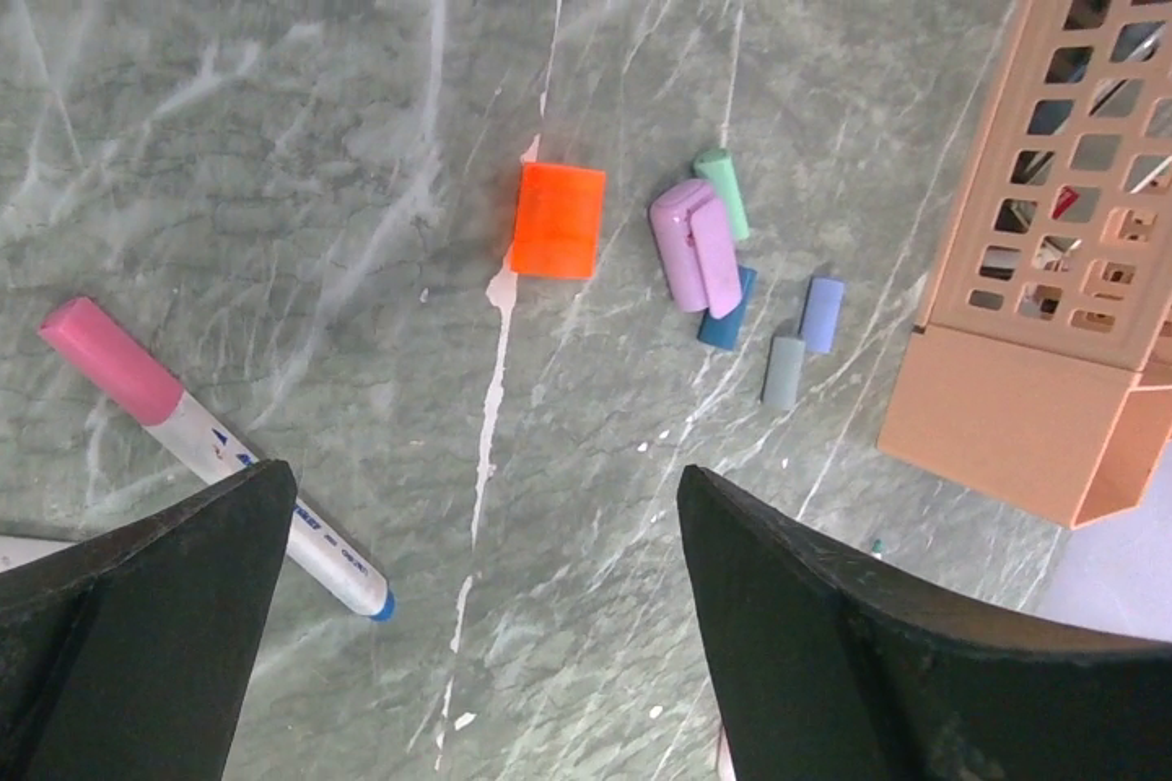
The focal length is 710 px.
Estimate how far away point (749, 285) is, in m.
0.25
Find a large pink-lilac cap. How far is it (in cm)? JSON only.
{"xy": [80, 332], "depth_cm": 14.8}
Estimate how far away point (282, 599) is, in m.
0.20
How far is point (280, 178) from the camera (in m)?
0.17
